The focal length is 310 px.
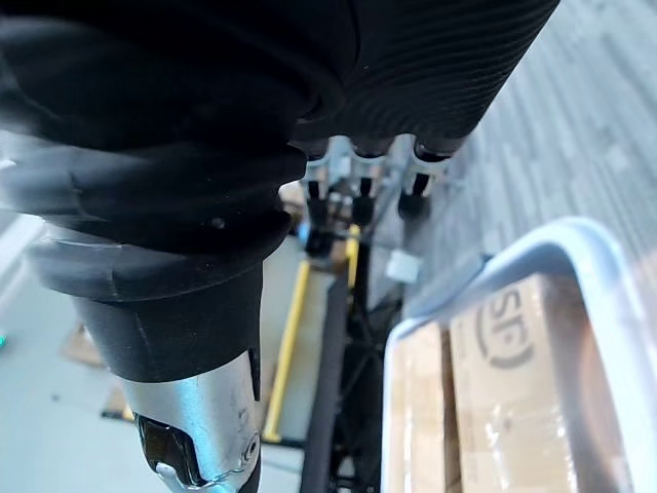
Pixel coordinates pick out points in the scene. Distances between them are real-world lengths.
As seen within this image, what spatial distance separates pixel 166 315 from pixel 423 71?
72mm

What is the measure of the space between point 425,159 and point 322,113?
0.185 ft

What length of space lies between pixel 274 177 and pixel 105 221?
30 millimetres

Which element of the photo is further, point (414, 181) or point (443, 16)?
point (414, 181)

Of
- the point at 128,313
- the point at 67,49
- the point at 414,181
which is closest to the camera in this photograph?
the point at 67,49

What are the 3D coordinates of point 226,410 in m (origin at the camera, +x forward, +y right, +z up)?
(0.078, -0.024, -0.038)

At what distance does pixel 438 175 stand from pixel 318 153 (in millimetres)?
49

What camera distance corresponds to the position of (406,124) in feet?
0.267

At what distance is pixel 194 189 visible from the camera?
0.051 m

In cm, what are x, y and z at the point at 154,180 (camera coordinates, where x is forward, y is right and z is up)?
(4.8, -2.6, 1.2)

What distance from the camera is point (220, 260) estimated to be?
0.195 feet

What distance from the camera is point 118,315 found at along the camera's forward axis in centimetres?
6.2

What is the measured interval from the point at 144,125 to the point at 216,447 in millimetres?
75

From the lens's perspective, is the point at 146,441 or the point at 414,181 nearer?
the point at 146,441

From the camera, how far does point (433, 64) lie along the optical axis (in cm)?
6.2

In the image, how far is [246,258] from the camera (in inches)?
2.47

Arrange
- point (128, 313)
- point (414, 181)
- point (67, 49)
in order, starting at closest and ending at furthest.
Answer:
point (67, 49)
point (128, 313)
point (414, 181)

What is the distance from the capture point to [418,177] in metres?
0.129

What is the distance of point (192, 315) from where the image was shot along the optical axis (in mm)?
65

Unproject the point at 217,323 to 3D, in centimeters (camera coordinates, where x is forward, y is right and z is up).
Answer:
(6.9, -2.3, -1.4)

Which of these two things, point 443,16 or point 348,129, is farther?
point 348,129

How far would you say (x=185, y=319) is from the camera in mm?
65
